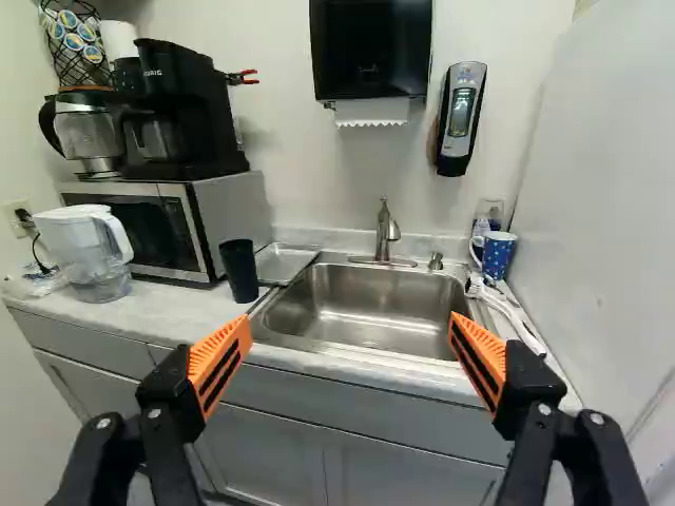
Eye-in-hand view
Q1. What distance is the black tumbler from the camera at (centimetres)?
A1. Roughly 67.5 cm from the viewpoint.

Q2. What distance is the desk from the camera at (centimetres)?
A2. Roughly 66.1 cm from the viewpoint.

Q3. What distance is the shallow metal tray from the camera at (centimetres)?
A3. Roughly 93.0 cm from the viewpoint.

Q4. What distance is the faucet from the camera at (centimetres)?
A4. Roughly 88.2 cm from the viewpoint.

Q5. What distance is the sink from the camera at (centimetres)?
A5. Roughly 96.5 cm from the viewpoint.

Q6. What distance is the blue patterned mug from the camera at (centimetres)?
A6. Roughly 77.5 cm from the viewpoint.

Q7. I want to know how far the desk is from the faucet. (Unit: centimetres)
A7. The distance is about 68.5 cm.

